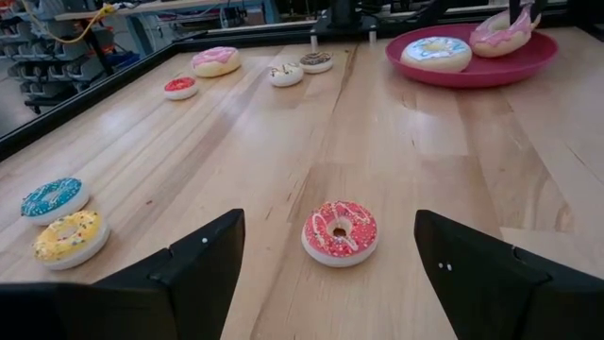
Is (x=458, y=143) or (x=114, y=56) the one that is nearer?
(x=458, y=143)

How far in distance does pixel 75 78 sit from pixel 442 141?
10.614ft

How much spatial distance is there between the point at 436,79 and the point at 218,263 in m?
0.347

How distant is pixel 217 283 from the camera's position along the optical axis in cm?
8.1

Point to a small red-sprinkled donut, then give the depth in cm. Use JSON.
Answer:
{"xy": [339, 231], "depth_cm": 20.3}

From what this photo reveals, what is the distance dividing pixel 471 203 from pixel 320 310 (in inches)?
5.09

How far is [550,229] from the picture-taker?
18.8cm

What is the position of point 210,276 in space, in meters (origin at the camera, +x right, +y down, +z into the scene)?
(-0.024, 0.026, 0.077)

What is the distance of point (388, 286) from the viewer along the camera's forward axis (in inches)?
6.80

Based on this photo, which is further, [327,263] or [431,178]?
[431,178]

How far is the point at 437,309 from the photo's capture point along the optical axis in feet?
0.522

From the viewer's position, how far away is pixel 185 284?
0.210 feet

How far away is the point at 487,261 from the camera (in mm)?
71

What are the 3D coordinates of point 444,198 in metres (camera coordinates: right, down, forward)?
(0.101, 0.018, 0.220)

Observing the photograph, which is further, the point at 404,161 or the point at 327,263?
the point at 404,161

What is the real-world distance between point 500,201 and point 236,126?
0.266 m

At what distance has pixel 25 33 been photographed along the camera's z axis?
2.473 m

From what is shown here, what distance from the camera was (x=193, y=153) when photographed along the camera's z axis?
1.040 ft
